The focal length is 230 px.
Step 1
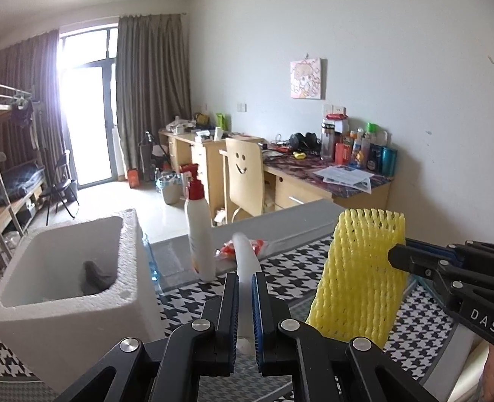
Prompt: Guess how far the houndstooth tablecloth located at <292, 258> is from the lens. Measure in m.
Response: 0.448

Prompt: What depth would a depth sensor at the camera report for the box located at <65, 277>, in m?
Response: 0.236

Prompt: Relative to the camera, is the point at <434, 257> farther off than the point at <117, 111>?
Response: No

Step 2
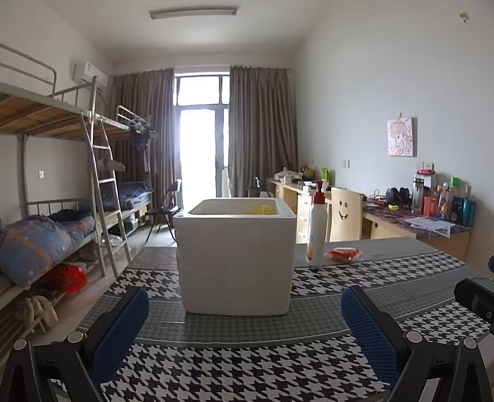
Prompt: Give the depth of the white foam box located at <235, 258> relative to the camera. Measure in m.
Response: 0.316

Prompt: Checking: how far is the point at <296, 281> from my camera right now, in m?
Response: 0.449

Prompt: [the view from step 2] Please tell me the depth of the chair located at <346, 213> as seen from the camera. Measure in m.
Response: 1.317

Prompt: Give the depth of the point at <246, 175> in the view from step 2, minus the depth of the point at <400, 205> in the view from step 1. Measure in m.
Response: 2.828

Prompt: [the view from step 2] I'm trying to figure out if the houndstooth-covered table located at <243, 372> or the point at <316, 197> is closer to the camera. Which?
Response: houndstooth-covered table located at <243, 372>

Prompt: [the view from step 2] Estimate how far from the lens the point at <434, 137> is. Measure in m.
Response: 1.120

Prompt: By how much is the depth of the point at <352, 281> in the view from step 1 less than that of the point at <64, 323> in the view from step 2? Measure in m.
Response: 0.891

